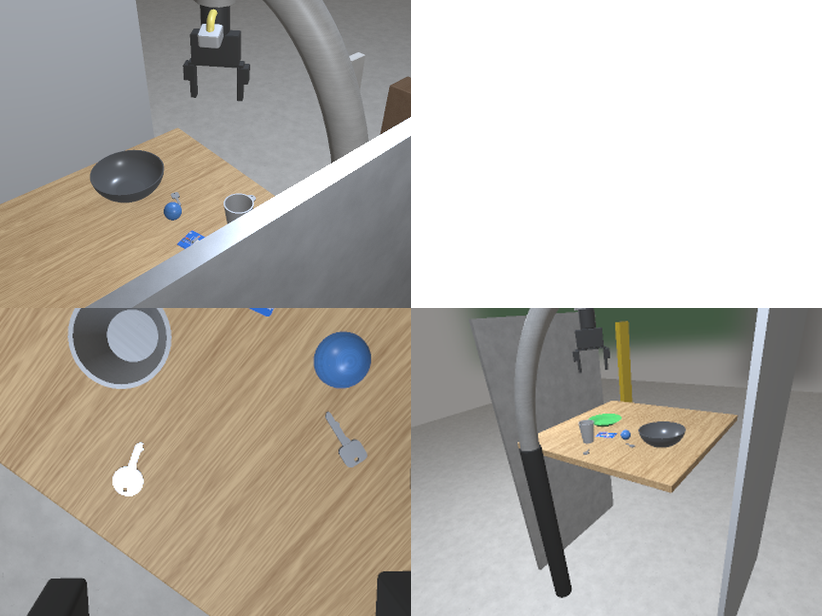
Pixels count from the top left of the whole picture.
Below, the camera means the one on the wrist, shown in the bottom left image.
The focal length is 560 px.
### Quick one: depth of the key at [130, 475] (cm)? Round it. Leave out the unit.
46

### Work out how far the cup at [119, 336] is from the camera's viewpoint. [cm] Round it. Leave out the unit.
43

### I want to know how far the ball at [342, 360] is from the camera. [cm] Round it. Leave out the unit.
40

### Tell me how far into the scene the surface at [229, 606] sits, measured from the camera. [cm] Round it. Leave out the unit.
49

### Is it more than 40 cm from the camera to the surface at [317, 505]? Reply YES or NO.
YES

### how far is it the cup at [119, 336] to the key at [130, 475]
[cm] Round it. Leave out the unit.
11

